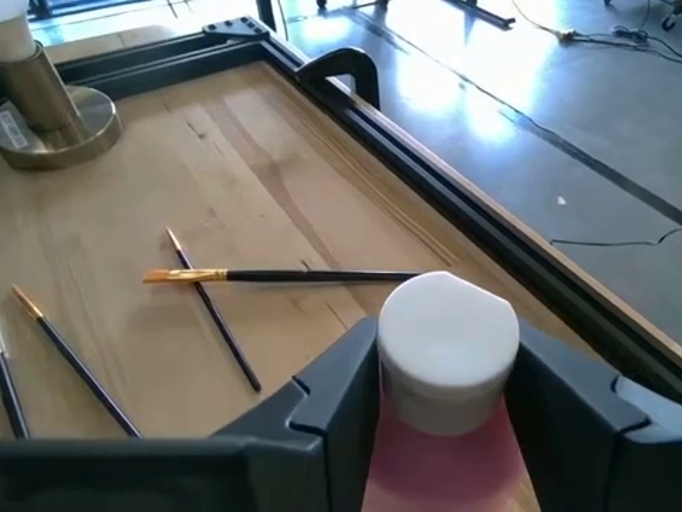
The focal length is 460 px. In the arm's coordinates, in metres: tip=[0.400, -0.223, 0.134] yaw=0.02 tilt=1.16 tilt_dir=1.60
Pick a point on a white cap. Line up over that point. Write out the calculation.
White cap: at (446, 342)
Going straight down, the gripper lands at: (447, 334)
Error right in the picture ~ -0.001 m
Error up in the picture ~ -0.016 m
Picture right, in the arm's axes = (cos(yaw), sin(yaw)) = (cos(0.02), sin(0.02)) = (1.000, 0.020)
Picture up, in the arm's axes = (-sin(yaw), cos(yaw)) = (-0.020, 1.000)
Move = error right * picture right + error up * picture up = -0.001 * (1.000, 0.020) + (-0.016) * (-0.020, 1.000) = (-0.001, -0.016) m
Target = tip + move = (0.400, -0.223) + (-0.001, -0.016) = (0.399, -0.239) m
Length of the move = sqrt((-0.001)**2 + (-0.016)**2) = 0.016 m
Lined up to begin with (within 0.02 m)? 0.016 < 0.02, so yes
